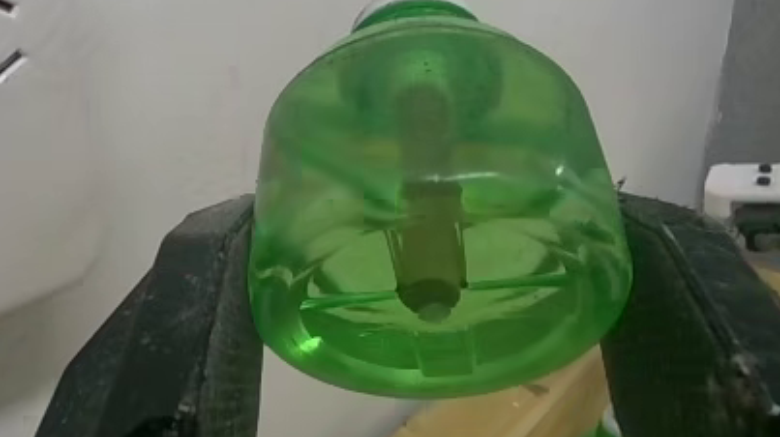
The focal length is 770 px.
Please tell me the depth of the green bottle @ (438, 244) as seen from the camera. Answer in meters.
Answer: 0.077
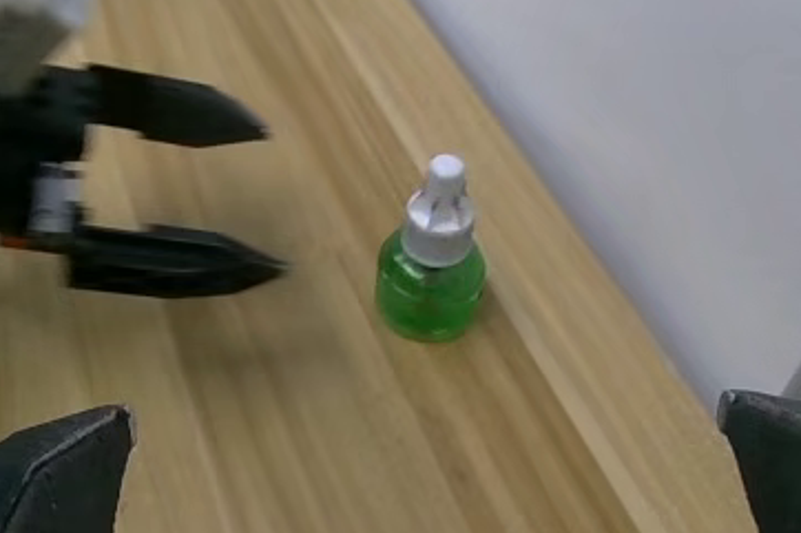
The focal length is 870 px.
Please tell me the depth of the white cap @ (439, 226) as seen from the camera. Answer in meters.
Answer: 0.344
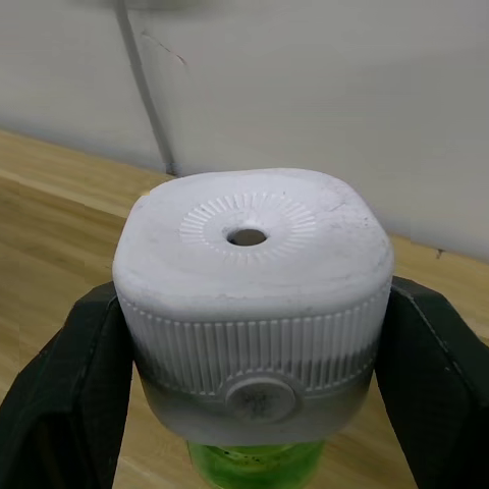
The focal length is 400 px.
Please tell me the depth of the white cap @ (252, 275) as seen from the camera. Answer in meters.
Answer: 0.069
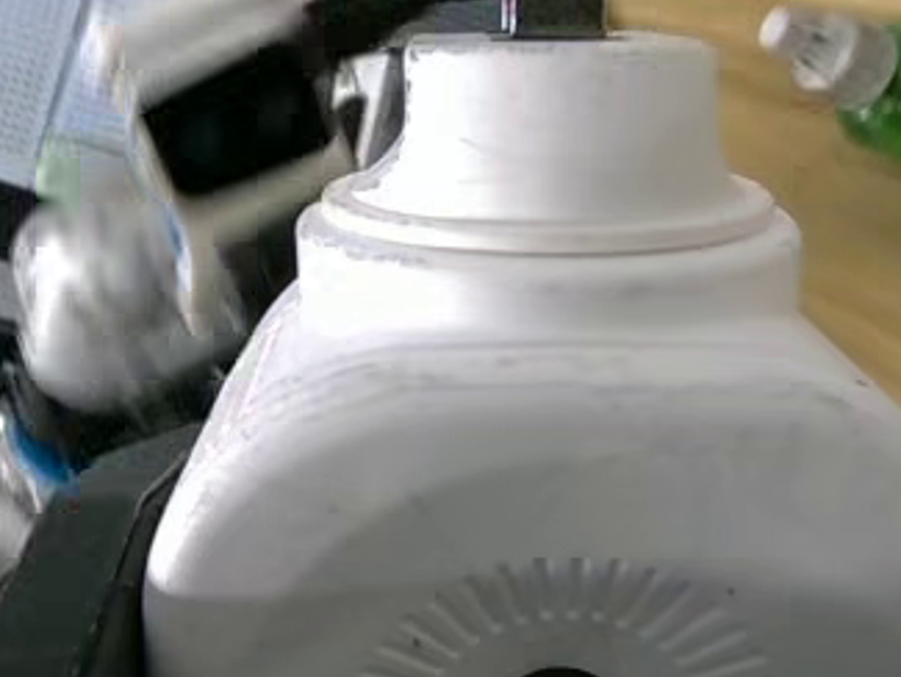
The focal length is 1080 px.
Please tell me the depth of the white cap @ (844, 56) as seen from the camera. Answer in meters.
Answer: 0.341
